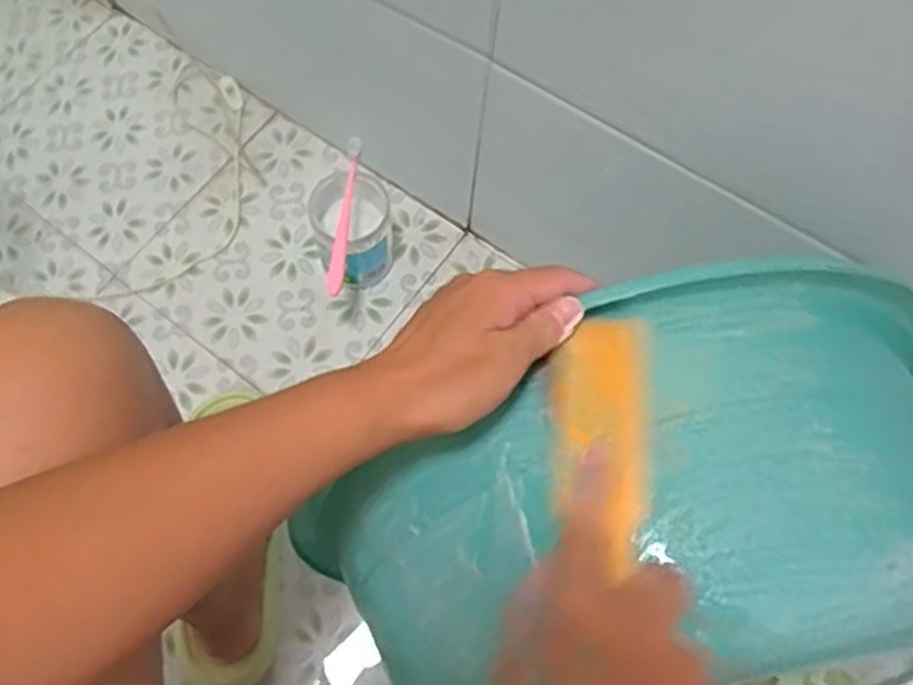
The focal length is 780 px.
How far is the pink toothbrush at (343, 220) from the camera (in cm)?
79.7
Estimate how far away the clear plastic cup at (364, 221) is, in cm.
85.7
